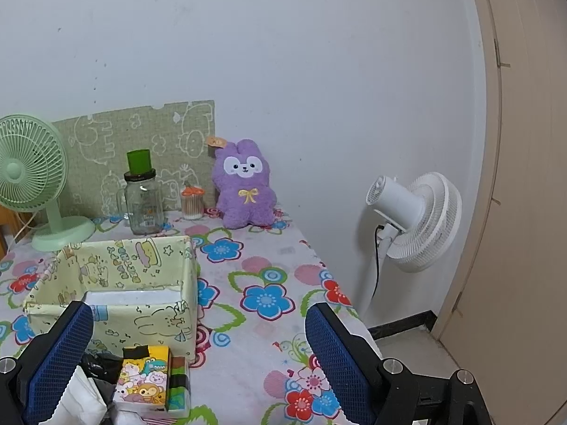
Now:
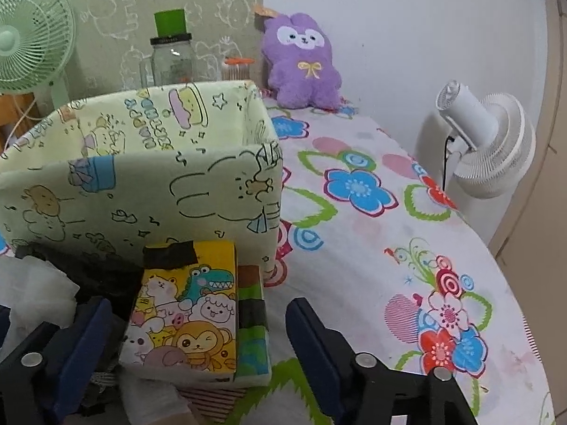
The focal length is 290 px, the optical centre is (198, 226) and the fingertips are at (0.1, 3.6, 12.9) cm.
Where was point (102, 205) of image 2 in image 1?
[100, 327]
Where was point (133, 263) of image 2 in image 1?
[117, 356]
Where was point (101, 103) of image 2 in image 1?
[91, 247]
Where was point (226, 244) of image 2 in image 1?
[164, 347]
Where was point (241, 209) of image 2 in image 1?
[170, 331]
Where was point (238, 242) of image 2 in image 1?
[171, 346]
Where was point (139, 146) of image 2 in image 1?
[118, 277]
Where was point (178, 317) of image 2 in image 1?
[139, 381]
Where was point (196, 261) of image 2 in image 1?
[148, 355]
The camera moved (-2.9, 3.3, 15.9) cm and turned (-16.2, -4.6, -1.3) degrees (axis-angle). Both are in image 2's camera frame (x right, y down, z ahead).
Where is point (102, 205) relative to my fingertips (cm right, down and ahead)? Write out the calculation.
Same point in image 1: (100, 327)
Lens distortion: too large to triangulate
Depth ≈ 15.6 cm
Right of the camera ≈ -5.4 cm
Down from the camera ≈ -1.2 cm
Offset = (right, down, depth) − fingertips = (-5.4, -1.2, 15.6) − (0.1, 3.6, 12.9) = (-5.5, -4.8, 2.7) cm
Would closing now pinch that exact spot? no
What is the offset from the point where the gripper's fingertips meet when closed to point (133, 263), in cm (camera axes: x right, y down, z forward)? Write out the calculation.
Same point in image 1: (117, 356)
Lens distortion: too large to triangulate
Depth ≈ 18.2 cm
Right of the camera = (x − centre x) × depth / focal length = (133 − 198) × 18.2 / 290 = -4.1 cm
Down from the camera = (y − centre y) × depth / focal length = (263 − 226) × 18.2 / 290 = 2.3 cm
Offset = (right, down, depth) − fingertips = (-4.1, 2.3, 18.2) − (0.1, 3.6, 12.9) = (-4.2, -1.3, 5.3) cm
Would closing now pinch that exact spot? no
